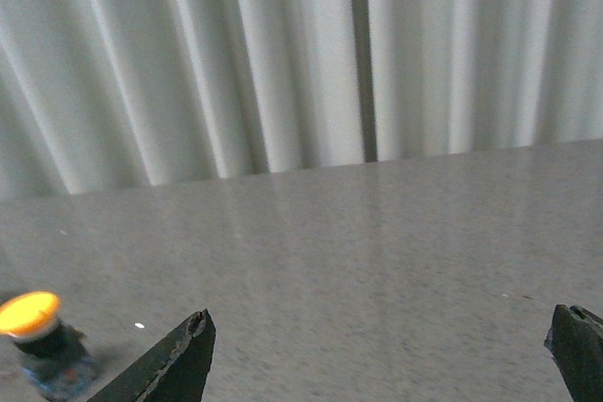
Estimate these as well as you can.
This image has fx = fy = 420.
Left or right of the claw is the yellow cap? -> left
